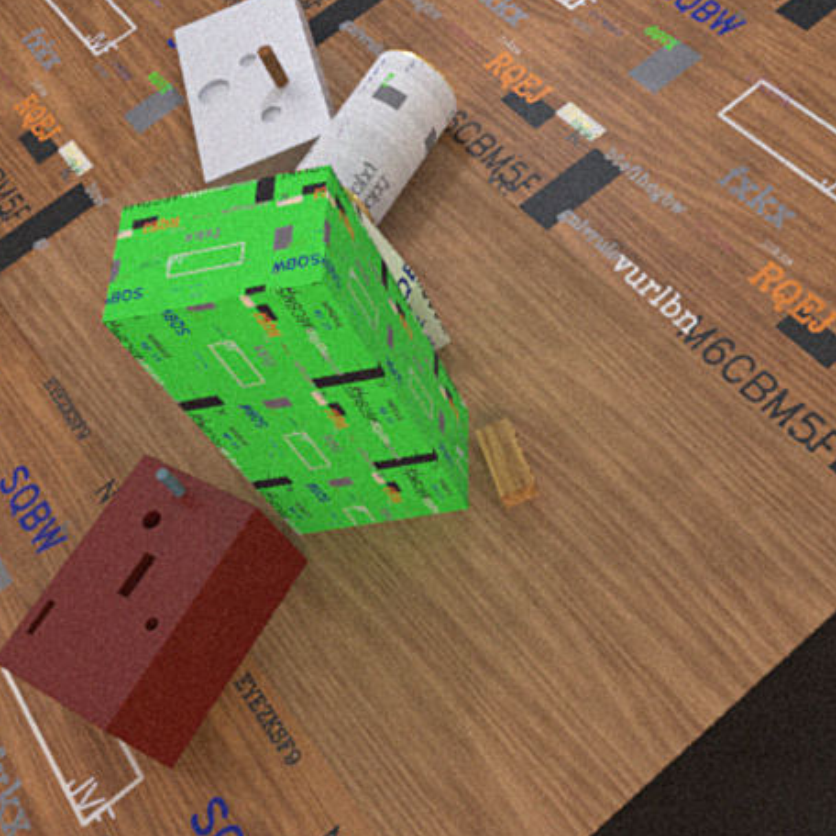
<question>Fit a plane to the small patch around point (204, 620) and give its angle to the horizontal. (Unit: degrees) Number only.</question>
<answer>90</answer>
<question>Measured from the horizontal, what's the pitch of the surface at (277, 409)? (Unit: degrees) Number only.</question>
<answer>90</answer>
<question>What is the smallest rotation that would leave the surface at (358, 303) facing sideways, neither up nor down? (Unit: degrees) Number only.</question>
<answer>0</answer>
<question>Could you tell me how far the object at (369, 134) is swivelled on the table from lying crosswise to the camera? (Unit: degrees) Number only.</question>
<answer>58</answer>
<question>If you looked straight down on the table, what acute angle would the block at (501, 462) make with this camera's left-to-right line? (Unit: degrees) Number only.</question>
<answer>74</answer>
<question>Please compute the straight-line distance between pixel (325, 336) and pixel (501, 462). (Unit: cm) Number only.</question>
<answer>18</answer>
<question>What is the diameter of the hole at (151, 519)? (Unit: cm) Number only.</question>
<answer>1</answer>
